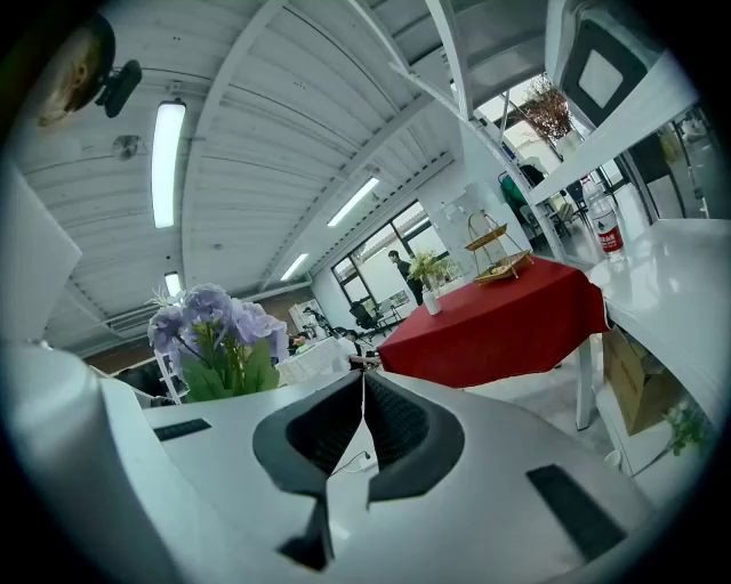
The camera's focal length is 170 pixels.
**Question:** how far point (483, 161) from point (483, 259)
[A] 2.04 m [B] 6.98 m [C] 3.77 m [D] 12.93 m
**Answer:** A

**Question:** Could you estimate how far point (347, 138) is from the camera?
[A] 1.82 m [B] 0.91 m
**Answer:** A

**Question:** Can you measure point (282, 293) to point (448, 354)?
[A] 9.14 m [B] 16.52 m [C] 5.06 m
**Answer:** C

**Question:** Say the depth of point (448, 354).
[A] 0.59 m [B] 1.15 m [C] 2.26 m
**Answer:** A

